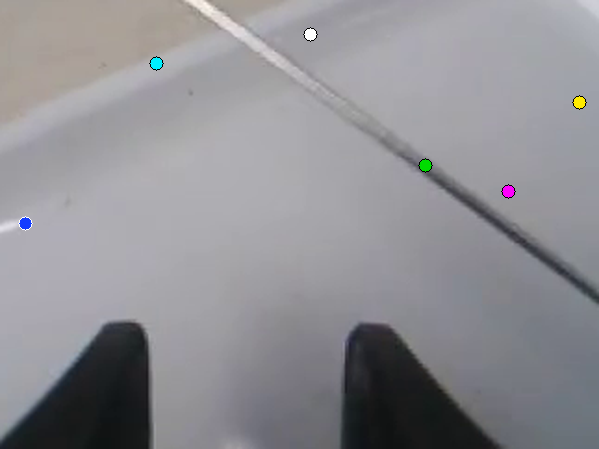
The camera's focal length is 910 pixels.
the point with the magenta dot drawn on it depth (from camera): 9.2 inches
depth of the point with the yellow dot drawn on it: 10.3 inches
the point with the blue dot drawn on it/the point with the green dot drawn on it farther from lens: The point with the green dot drawn on it
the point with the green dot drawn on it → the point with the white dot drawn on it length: 1.8 inches
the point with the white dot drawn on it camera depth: 9.4 inches
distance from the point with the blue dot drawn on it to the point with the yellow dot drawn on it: 6.3 inches
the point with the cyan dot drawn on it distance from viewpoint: 8.3 inches
